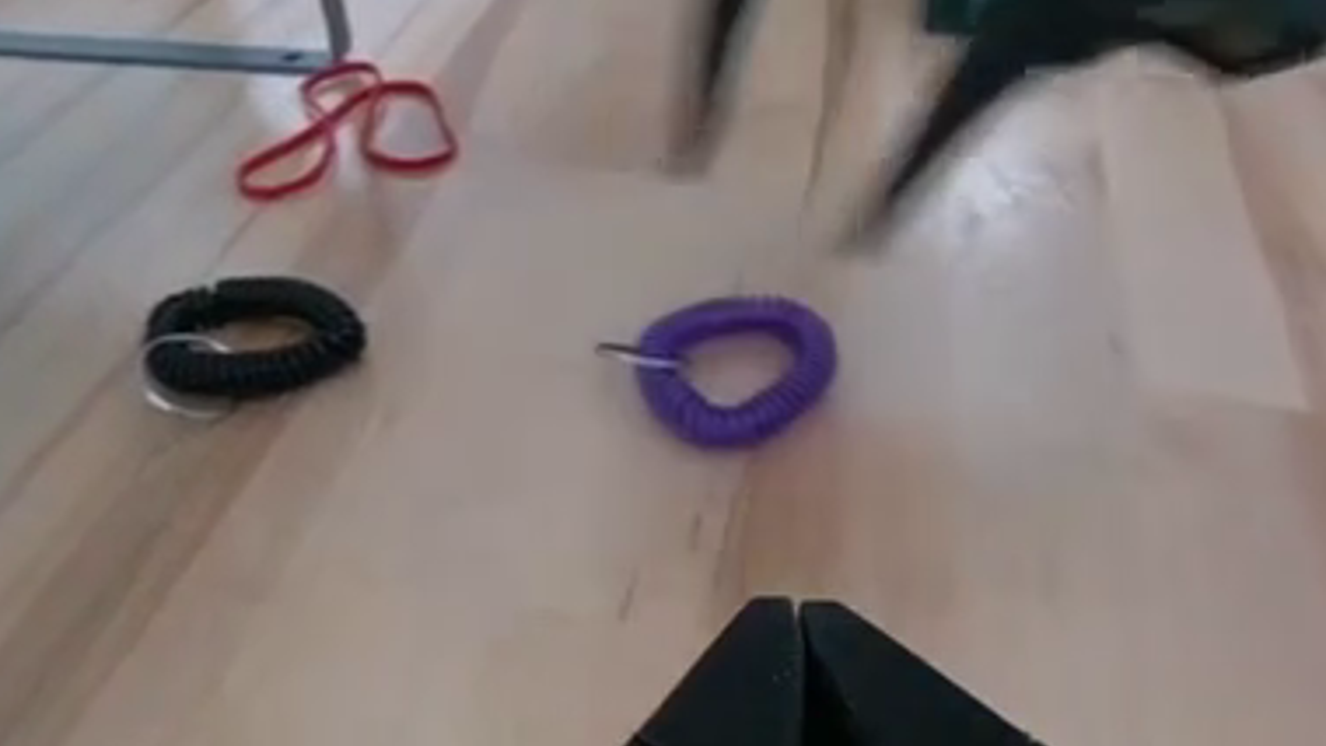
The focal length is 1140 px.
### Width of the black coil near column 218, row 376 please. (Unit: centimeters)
5.4 cm

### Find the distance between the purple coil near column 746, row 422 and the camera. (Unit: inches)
10.6 in

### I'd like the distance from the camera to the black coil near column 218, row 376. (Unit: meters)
0.270 m

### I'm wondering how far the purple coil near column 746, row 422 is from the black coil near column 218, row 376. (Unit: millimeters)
126 mm

